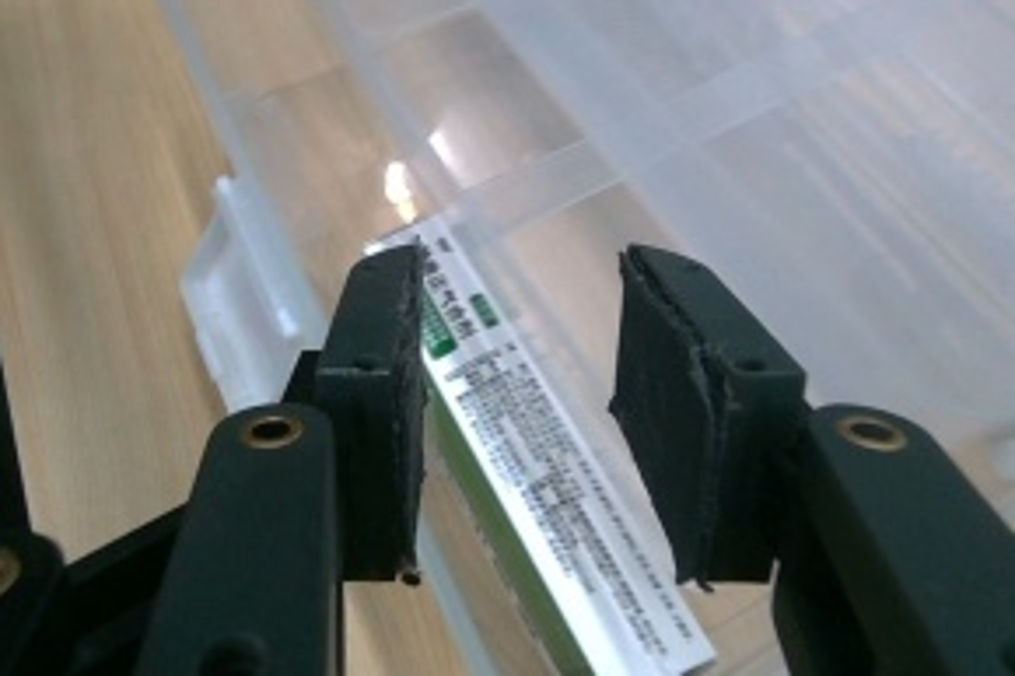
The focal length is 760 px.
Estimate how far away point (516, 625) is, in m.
0.260
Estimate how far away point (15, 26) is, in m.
0.414
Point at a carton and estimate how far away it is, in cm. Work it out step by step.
Position in the image: (540, 485)
Edges: (468, 493), (585, 430)
Apparent size = √((585 - 468)² + (493 - 430)²) = 133 px
True size ≈ 3.6 cm
Depth = focal length · true size / apparent size = 760 · 3.6 / 133 = 20.6 cm
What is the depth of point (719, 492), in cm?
7.6
